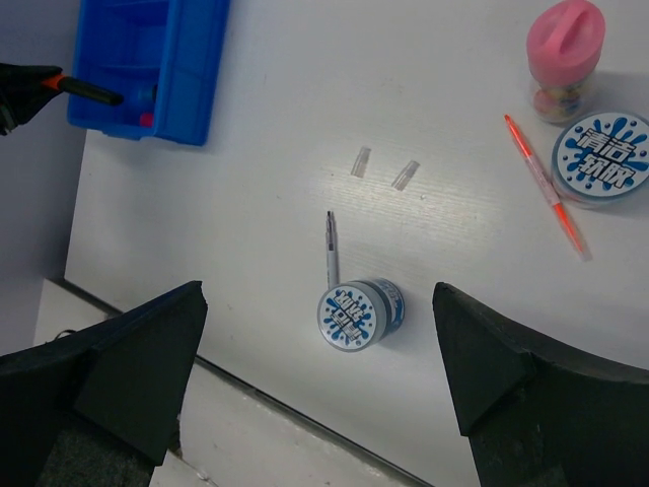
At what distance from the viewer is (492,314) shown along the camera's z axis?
0.11 meters

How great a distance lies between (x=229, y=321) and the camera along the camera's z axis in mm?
525

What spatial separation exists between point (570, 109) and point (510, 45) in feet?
0.32

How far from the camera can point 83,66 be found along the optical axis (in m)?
0.55

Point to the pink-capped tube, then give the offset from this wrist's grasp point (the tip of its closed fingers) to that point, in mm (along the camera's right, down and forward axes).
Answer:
(564, 51), offset (142, -131, 84)

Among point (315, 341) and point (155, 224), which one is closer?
point (315, 341)

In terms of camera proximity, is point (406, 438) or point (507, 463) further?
point (406, 438)

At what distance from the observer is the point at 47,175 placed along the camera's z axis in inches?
27.06

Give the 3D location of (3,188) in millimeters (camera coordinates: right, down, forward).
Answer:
(-537, -85, 640)

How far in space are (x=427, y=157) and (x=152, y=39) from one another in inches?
18.48

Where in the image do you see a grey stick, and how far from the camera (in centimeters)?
(331, 262), 44.7 centimeters

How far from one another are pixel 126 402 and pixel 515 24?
418 millimetres

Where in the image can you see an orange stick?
(545,183)

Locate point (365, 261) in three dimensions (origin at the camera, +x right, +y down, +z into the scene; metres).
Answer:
(0.035, 0.022, 0.432)

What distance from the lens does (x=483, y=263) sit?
375mm

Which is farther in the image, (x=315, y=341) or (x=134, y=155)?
(x=134, y=155)

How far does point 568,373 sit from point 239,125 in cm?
50.9

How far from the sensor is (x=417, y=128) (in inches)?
15.97

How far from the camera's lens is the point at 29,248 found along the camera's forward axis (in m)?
0.69

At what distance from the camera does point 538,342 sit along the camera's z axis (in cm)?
8.8
